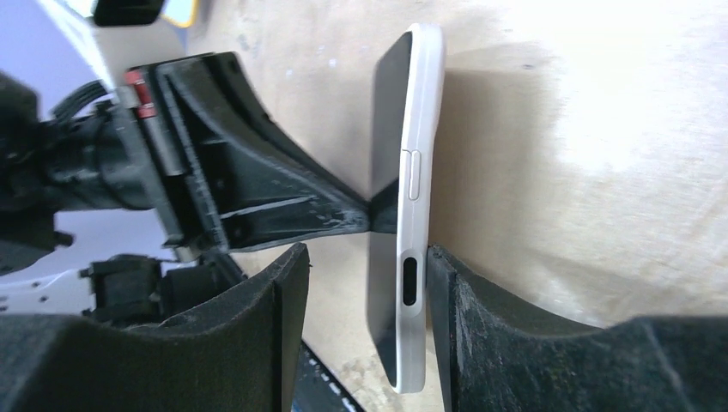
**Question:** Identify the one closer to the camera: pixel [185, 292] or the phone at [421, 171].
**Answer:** phone at [421, 171]

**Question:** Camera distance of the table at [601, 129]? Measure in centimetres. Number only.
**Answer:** 12.8

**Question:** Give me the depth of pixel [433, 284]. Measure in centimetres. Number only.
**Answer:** 12.7

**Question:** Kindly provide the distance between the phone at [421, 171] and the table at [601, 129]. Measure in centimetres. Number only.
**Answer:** 6.4

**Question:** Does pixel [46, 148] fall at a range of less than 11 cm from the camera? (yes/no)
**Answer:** No

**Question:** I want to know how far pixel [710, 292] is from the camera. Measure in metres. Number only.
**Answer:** 0.108

